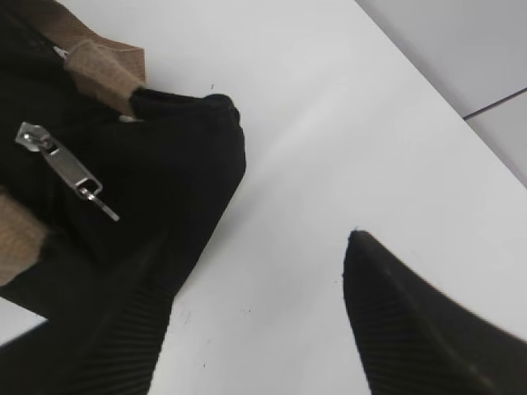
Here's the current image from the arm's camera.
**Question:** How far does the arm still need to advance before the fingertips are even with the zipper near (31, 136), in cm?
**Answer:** Roughly 4 centimeters ahead of the tips.

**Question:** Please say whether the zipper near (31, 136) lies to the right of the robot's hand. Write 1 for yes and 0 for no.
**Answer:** 0

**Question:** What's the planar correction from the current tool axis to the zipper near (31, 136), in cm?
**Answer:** Move the gripper 8 centimeters to the left and 3 centimeters up.

